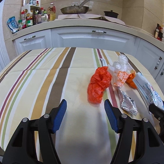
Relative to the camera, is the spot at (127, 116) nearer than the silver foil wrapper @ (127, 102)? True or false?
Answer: true
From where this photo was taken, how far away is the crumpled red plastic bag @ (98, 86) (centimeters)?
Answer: It's about 15.8 cm away.
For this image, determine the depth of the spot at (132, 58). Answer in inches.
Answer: It's about 14.1 in away.
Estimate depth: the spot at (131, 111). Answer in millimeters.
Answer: Estimated at 130 mm.
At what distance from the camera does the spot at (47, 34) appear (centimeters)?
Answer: Depth: 49.4 cm.
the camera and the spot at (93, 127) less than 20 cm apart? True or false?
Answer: true
